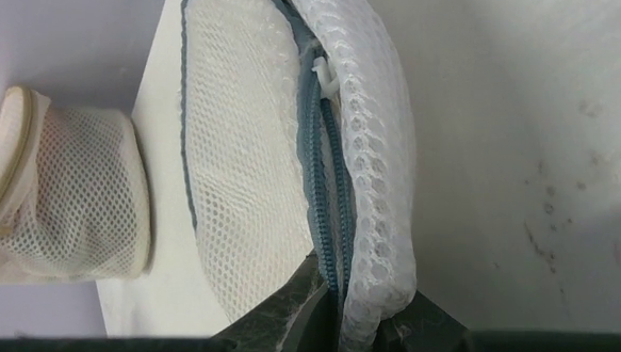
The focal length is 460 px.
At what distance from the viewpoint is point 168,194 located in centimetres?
37.2

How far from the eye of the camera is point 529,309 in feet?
0.361

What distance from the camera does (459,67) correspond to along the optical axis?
124 mm

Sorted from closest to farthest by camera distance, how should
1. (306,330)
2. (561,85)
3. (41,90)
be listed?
(306,330)
(561,85)
(41,90)

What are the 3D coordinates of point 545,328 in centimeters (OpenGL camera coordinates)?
(5.8, -3.7, -10.7)

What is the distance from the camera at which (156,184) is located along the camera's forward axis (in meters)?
0.400

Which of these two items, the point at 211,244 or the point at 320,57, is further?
the point at 211,244

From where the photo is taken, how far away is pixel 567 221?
0.329 feet

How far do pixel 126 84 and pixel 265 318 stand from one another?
421mm

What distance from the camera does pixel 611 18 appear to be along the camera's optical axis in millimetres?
89

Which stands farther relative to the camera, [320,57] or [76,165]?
[76,165]

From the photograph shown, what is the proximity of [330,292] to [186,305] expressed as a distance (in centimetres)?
29.0

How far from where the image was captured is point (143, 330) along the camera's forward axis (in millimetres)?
508

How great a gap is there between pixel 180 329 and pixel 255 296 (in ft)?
0.765

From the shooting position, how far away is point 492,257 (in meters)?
0.119

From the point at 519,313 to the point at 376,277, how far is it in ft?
0.170

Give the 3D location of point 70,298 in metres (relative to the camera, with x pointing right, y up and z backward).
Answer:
(-0.383, -0.197, -0.774)

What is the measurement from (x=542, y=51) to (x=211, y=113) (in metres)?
0.120

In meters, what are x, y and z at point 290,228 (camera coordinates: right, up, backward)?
(-0.007, -0.019, -0.171)

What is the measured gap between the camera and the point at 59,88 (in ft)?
1.451

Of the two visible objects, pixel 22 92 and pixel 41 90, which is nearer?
pixel 22 92

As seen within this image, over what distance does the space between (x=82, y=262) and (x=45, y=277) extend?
0.043m

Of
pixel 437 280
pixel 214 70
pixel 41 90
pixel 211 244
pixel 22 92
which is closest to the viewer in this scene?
pixel 437 280
